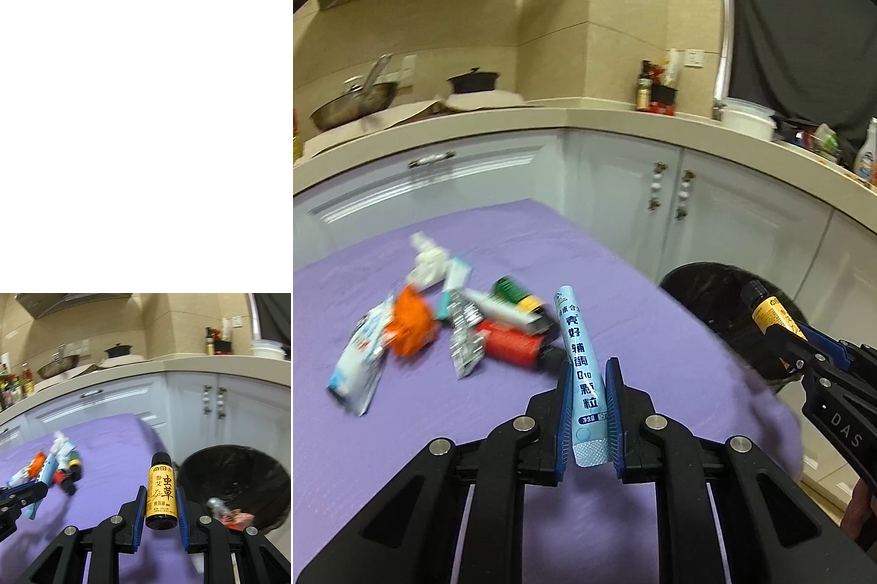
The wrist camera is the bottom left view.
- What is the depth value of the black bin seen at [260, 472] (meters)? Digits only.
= 0.355
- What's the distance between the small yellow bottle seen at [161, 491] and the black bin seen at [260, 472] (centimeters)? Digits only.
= 36.4
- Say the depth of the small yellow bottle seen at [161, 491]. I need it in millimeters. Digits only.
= 112
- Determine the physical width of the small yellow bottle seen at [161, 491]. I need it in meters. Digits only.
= 0.023
